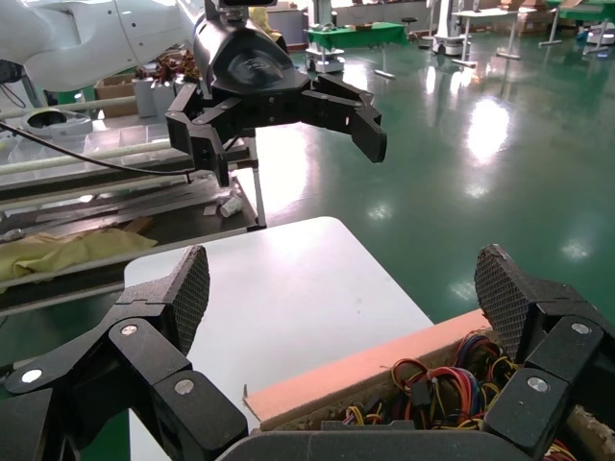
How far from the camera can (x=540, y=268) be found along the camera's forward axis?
2.023 metres

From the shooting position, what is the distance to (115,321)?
10.4 cm

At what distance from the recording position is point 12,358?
1664mm

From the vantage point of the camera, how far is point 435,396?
0.403 m

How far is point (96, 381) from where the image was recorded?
3.65 inches

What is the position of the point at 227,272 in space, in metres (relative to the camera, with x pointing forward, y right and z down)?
(1.015, -0.193, 0.101)

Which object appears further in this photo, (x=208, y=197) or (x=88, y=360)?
(x=208, y=197)

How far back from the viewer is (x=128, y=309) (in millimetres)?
109

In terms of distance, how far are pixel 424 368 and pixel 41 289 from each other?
4.628ft

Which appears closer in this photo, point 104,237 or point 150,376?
point 150,376

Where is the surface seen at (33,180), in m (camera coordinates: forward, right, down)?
(1.219, -0.796, -0.147)

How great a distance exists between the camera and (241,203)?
1.857 m

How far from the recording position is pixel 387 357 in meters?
0.445

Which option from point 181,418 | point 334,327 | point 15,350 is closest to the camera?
point 181,418

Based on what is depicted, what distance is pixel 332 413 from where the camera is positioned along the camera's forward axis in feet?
1.300

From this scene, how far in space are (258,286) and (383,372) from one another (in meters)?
0.584

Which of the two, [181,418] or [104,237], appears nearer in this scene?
[181,418]

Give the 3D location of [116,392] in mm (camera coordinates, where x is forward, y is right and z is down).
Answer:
(97, -44, 38)

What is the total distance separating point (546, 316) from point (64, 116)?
1.879 m

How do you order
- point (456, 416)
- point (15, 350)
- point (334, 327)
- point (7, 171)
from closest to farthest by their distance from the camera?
1. point (456, 416)
2. point (334, 327)
3. point (7, 171)
4. point (15, 350)

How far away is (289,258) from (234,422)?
979 millimetres

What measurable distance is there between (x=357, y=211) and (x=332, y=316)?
1.687m

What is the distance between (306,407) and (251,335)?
0.472m
